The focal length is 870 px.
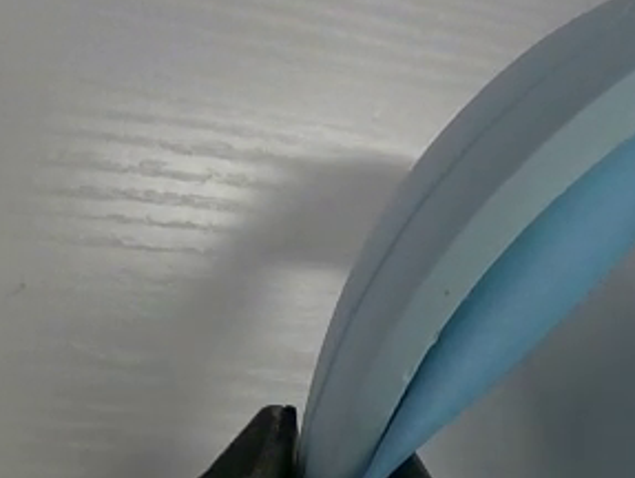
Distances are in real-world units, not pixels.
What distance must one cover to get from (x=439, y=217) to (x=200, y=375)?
0.099 metres

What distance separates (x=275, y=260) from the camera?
7.80 inches

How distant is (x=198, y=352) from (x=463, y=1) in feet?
0.363

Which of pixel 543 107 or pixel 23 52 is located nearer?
pixel 543 107

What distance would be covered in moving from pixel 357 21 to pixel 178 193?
6.1 centimetres

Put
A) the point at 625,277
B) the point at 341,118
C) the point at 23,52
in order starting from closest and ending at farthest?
the point at 23,52 → the point at 341,118 → the point at 625,277

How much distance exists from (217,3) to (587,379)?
5.14 inches

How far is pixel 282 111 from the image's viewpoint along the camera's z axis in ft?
0.666

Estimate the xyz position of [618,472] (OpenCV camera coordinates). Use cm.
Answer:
(8.0, 6.2, 22.2)

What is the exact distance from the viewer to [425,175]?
0.114 m

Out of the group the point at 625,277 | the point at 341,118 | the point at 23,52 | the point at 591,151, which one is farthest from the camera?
the point at 625,277

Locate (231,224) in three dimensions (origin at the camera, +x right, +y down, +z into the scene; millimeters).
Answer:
(-19, -3, 196)

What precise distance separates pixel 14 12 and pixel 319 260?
82mm

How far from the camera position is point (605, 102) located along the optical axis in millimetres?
96

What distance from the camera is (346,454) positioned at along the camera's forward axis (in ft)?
0.337

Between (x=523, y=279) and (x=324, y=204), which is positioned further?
(x=324, y=204)

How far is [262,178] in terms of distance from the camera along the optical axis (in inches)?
7.85

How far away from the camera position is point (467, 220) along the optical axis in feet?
0.326

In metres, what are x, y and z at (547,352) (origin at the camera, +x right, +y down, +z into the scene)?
(0.059, 0.029, 0.219)

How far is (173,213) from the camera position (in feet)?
0.629

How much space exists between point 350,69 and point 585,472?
0.389 ft

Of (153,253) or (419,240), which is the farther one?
(153,253)

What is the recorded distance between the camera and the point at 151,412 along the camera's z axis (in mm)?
184
